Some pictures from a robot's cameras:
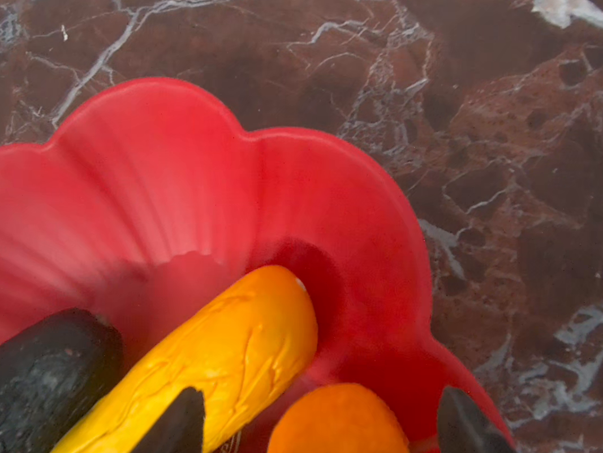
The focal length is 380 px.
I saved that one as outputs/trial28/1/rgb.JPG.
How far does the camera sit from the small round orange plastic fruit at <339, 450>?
10.6 cm.
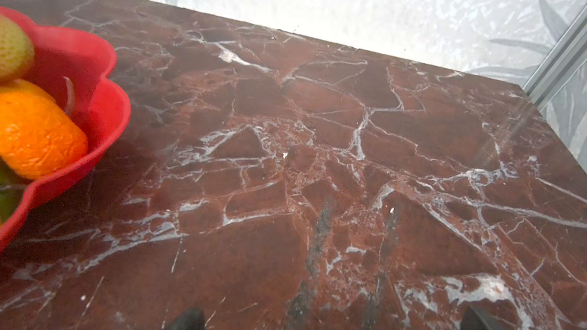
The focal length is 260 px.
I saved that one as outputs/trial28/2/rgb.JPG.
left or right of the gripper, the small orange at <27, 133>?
Left.
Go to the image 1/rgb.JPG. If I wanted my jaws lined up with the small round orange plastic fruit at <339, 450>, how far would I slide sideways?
Right 0.8 cm.
